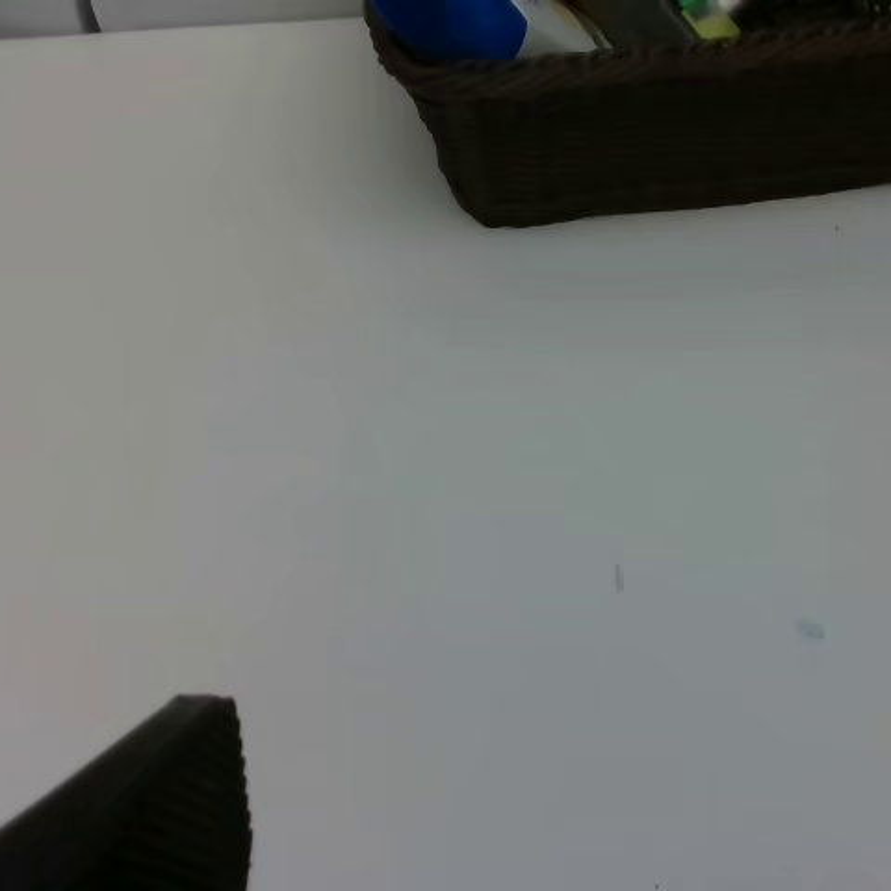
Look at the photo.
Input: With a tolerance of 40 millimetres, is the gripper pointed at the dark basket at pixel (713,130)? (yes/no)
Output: No.
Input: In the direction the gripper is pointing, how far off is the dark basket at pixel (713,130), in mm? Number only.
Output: 418
